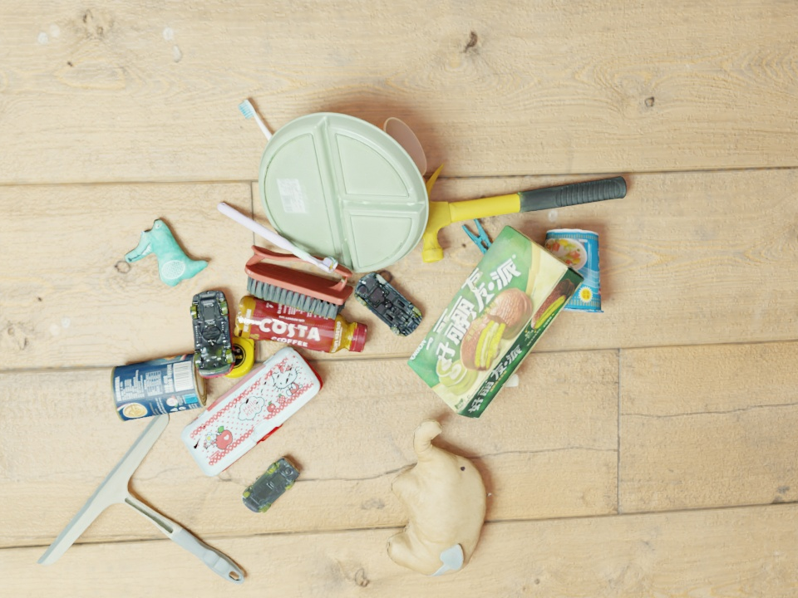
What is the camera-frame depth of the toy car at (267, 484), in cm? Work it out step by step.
Edges: (247, 508), (293, 464)
Actual size across the view: about 8.9 cm
Size in pixels = sqrt((293 - 247)^2 + (508 - 464)^2) = 64 px
Focal length: about 760 px
Distance = focal length * actual size / size in pixels = 760 * 8.9 / 64 = 105.7 cm
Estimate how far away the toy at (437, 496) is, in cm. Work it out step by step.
Edges: (435, 419), (423, 574)
Actual size across the view: about 21.8 cm
Size in pixels = sqrt((435 - 423)^2 + (574 - 419)^2) = 155 px
Distance = focal length * actual size / size in pixels = 760 * 21.8 / 155 = 106.9 cm
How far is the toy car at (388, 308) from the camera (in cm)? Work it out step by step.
Edges: (360, 278), (415, 329)
Actual size across the view: about 10.4 cm
Size in pixels = sqrt((415 - 360)^2 + (329 - 278)^2) = 75 px
Distance = focal length * actual size / size in pixels = 760 * 10.4 / 75 = 105.4 cm
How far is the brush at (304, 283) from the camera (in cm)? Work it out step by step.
Edges: (245, 269), (351, 294)
Actual size across the view: about 14.5 cm
Size in pixels = sqrt((351 - 245)^2 + (294 - 269)^2) = 109 px
Distance = focal length * actual size / size in pixels = 760 * 14.5 / 109 = 101.1 cm
